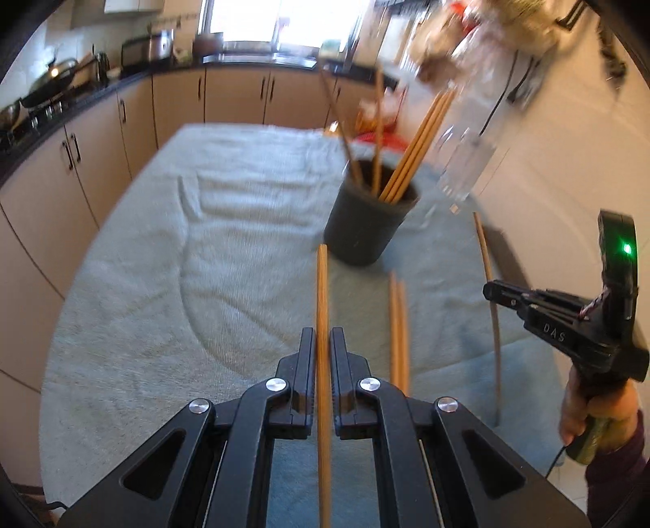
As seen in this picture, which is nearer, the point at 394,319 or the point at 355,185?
the point at 355,185

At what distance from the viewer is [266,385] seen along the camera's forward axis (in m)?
0.076

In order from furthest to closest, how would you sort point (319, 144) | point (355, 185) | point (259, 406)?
point (319, 144), point (355, 185), point (259, 406)

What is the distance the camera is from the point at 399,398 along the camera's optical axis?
0.225 ft

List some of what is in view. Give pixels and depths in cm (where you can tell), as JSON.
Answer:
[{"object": "clear plastic bottle", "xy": [467, 163]}, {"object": "dark cup", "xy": [368, 228], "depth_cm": 24.6}, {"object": "pale green towel", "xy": [183, 264], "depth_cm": 23.9}]

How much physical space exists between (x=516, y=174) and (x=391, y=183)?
1.720 ft

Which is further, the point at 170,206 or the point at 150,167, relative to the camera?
the point at 150,167

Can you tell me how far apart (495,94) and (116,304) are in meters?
0.946

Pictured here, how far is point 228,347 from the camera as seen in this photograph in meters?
0.202

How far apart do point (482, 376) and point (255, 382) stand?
0.253 m

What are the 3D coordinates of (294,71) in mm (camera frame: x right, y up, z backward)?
(-157, 1084, -1036)

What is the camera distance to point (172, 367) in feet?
0.572

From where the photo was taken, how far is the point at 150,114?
1.026 m

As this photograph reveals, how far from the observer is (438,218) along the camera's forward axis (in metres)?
0.413

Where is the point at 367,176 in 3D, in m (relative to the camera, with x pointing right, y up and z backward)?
(0.050, 0.106, -0.263)

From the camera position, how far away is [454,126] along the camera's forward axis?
0.710 meters

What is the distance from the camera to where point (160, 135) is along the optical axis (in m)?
1.191

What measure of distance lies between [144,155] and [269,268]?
151.1 cm
